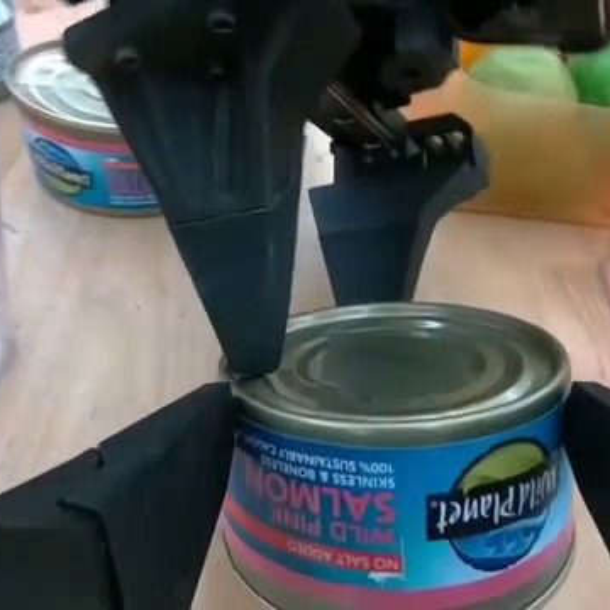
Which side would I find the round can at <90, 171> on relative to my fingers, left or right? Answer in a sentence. To reach the round can at <90, 171>, the hand has to go left.
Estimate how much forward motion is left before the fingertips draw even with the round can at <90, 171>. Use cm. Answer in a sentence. The approach depth from the fingertips to the round can at <90, 171> is about 12.5 centimeters.
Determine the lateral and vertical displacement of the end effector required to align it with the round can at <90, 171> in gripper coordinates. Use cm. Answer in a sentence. To line the gripper up with the round can at <90, 171> in its own frame, it should move 11.0 centimeters to the left and 3.1 centimeters up.
